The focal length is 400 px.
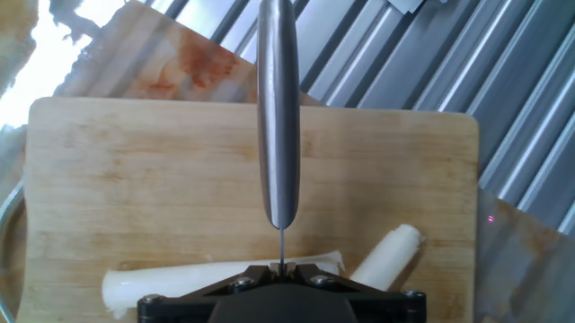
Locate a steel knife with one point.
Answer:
(278,117)

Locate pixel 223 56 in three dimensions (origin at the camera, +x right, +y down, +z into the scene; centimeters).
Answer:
(-5.3, -8.1, 32.2)

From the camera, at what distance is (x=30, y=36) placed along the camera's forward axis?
1.030 feet

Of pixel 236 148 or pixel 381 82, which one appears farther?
pixel 381 82

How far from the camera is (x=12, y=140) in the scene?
0.310 metres

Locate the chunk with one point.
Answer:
(391, 251)

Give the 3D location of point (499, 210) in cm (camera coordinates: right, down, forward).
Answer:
(16.9, 4.2, 32.9)

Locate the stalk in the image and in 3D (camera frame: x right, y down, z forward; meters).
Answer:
(180, 278), at (-0.076, 0.084, 0.282)

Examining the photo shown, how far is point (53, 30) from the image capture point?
315 mm

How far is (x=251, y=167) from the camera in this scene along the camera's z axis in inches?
11.85

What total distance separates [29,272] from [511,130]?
38.3 cm

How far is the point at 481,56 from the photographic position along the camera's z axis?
13.22 inches

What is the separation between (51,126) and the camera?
293 millimetres

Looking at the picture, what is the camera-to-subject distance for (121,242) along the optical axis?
0.293 metres

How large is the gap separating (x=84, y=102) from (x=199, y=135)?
0.086m

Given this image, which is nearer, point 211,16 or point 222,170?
point 222,170

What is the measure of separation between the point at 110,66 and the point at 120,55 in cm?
1.2

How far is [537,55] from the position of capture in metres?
0.339

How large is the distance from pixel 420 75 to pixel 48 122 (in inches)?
11.28
